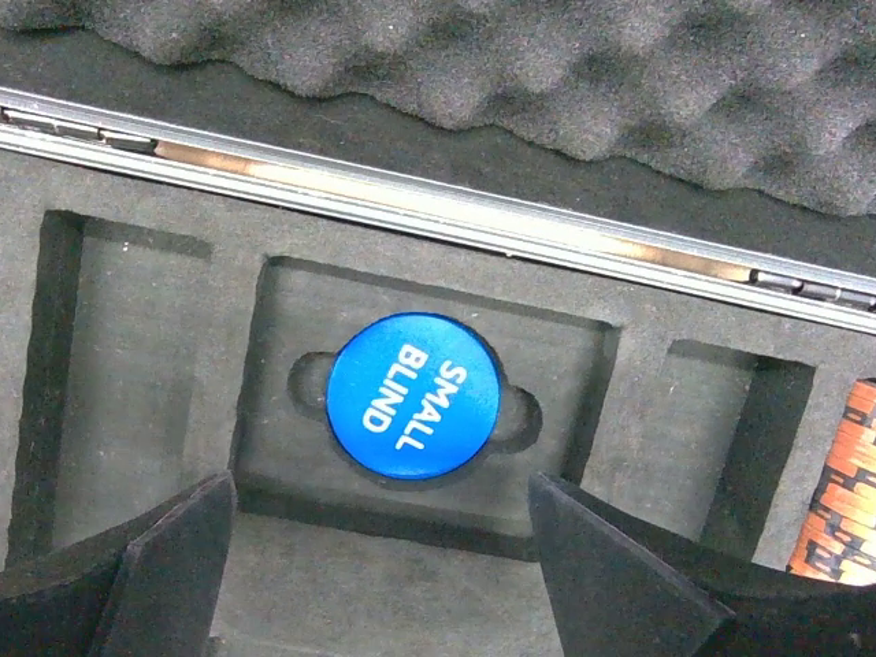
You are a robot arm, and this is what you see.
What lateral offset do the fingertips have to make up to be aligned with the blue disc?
The left-right offset of the blue disc with respect to the end effector is 9 mm to the right.
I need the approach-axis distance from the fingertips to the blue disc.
Projected onto the approach axis, the distance from the fingertips to the blue disc comes to 31 mm.
